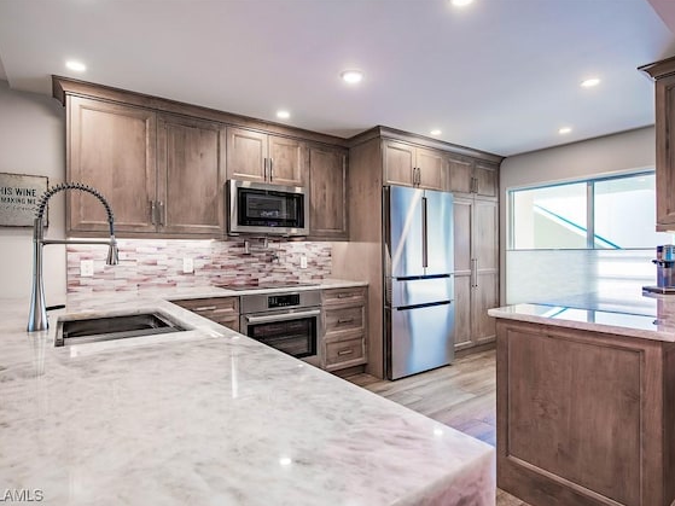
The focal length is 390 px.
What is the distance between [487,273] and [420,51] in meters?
3.14

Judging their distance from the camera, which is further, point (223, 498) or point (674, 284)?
point (674, 284)

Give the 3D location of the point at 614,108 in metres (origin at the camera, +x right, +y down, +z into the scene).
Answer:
(2.29, -1.20, 3.16)

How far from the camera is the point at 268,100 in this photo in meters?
3.02

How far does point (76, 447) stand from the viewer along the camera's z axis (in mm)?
563

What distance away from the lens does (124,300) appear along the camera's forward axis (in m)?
2.33

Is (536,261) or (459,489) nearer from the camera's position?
(459,489)

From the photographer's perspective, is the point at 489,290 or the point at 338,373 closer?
the point at 338,373

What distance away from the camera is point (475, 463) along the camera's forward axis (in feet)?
1.67

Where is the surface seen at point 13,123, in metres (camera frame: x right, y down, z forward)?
(-2.28, -0.91, 2.79)

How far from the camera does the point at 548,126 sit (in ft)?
11.9

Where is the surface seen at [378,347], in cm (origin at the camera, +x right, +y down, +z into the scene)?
(40, 90, 372)

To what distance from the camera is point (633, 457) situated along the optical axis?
156cm

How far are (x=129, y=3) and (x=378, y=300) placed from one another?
2825 mm

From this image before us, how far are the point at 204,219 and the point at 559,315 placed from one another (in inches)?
103

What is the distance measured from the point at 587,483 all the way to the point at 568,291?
10.2 ft

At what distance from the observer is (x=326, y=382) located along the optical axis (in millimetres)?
827

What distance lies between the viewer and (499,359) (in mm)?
2033

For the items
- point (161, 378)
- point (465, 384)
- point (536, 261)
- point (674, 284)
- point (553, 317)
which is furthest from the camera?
point (536, 261)

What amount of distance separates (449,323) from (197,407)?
145 inches

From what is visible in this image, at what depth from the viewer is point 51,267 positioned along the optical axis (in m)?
2.88

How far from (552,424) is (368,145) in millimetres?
2852

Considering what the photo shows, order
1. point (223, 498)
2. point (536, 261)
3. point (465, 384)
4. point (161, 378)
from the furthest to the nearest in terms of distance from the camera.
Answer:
point (536, 261)
point (465, 384)
point (161, 378)
point (223, 498)
